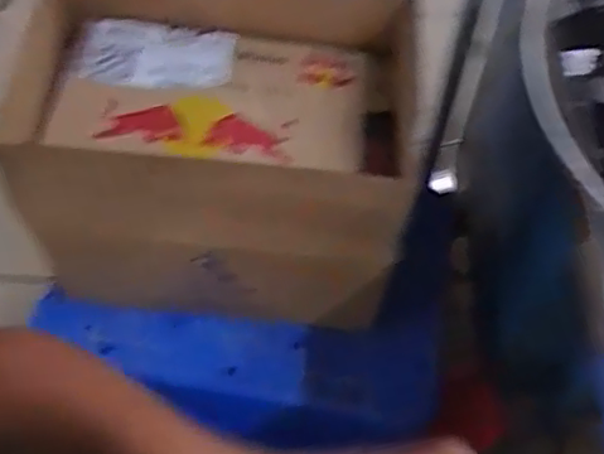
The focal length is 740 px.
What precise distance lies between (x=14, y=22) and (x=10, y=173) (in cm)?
109.1

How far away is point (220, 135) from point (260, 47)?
0.469ft

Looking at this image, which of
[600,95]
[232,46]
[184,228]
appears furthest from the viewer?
[232,46]

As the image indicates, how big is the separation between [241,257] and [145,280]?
0.154 m

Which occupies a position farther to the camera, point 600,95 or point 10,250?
point 10,250

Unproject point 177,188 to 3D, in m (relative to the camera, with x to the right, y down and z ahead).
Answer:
(-0.135, -0.042, 0.799)

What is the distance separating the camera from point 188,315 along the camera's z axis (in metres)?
1.069

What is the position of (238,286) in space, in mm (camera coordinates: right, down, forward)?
(-82, 78, 963)

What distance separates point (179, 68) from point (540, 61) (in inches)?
19.46

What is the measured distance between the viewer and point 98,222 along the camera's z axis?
859 millimetres

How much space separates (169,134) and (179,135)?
14 mm

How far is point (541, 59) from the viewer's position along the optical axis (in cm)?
58.7

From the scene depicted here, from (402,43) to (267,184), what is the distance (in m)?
0.291

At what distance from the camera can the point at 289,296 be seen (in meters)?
0.978

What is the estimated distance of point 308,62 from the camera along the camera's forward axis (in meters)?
0.951

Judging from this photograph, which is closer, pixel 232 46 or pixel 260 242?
pixel 260 242

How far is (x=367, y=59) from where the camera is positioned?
95.1 centimetres

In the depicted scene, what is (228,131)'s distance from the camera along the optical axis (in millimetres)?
894

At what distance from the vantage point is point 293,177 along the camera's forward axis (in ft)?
2.529

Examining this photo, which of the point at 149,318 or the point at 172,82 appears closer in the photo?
the point at 172,82

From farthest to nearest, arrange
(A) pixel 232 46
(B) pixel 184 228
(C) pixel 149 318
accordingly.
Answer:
(C) pixel 149 318, (A) pixel 232 46, (B) pixel 184 228

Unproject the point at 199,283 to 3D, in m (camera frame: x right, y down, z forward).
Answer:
(-0.133, 0.073, 0.963)

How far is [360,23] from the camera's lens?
94.3 cm
